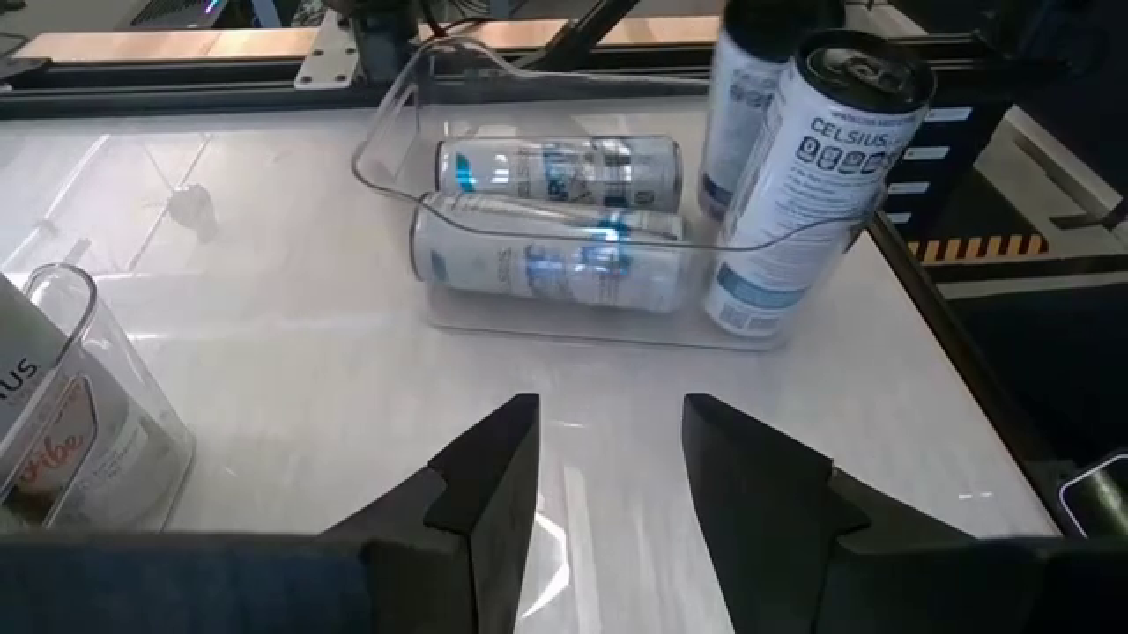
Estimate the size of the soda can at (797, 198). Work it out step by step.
Real span ≈ 16.0 cm
Edge pixels: (727, 330), (883, 40)
Apparent span = sqrt((883 - 727)^2 + (330 - 40)^2) = 329 px
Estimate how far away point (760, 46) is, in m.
0.265
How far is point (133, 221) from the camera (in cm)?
41.7
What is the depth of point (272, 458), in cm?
29.3
